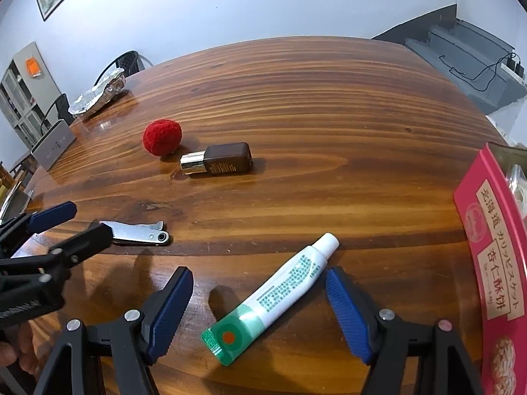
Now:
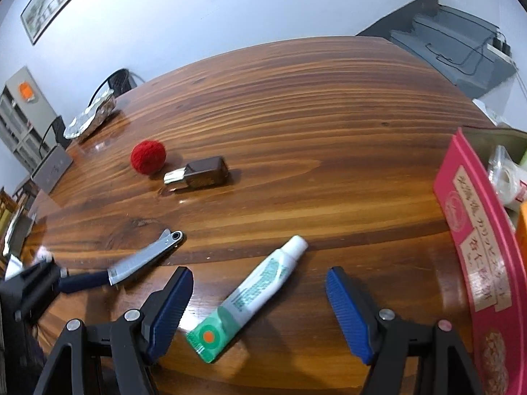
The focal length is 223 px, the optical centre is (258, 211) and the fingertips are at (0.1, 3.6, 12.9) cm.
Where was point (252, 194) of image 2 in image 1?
[277, 185]
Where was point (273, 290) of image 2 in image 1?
[303, 289]
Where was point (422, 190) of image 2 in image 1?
[443, 199]
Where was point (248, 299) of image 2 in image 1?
[277, 298]
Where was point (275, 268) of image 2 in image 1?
[306, 267]
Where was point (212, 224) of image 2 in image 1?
[233, 214]
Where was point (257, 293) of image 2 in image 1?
[287, 292]
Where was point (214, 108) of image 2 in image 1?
[233, 94]
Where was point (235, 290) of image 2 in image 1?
[261, 287]
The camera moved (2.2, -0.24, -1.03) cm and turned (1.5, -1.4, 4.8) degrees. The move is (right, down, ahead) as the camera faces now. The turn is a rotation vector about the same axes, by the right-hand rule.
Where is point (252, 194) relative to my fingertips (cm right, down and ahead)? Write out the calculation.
Match in image 1: (277, 185)
Lens distortion: small
Without the rotation = (277, 185) rotated by (-1.5, 1.4, -4.8) degrees = (280, 189)
Shift in x = 280 − 252 = 28 px
Pixels from centre = 280 − 258 = 22 px
Depth = (focal length × move right − pixels from centre × move ahead) ÷ shift = (223 × 2.2 − 22 × (-1.03)) ÷ 28 = (490.6 − (-22.66)) ÷ 28 = 513.26 ÷ 28 = 18.3 cm
Right of the camera = (x − centre x) × depth ÷ focal length = (252 − 258) × 18.3 ÷ 223 = -0.5 cm
Down from the camera = (y − centre y) × depth ÷ focal length = (194 − 211) × 18.3 ÷ 223 = -1.4 cm
Offset = (right, down, depth) − fingertips = (-0.5, -1.4, 18.3) − (0.1, 3.6, 12.9) = (-0.6, -5.0, 5.4) cm
Between the fingers? no
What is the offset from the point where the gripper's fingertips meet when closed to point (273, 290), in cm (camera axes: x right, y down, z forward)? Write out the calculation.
Match in image 1: (303, 289)
Lens distortion: small
Without the rotation = (303, 289) rotated by (-1.5, 1.4, -4.8) degrees = (316, 292)
Shift in x = 316 − 273 = 43 px
Pixels from centre = 316 − 258 = 58 px
Depth = (focal length × move right − pixels from centre × move ahead) ÷ shift = (223 × 2.2 − 58 × (-1.03)) ÷ 43 = (490.6 − (-59.74)) ÷ 43 = 550.34 ÷ 43 = 12.8 cm
Right of the camera ≈ 0.9 cm
Down from the camera ≈ 4.7 cm
Offset = (right, down, depth) − fingertips = (0.9, 4.7, 12.8) − (0.1, 3.6, 12.9) = (0.8, 1.1, -0.1) cm
Between the fingers? yes
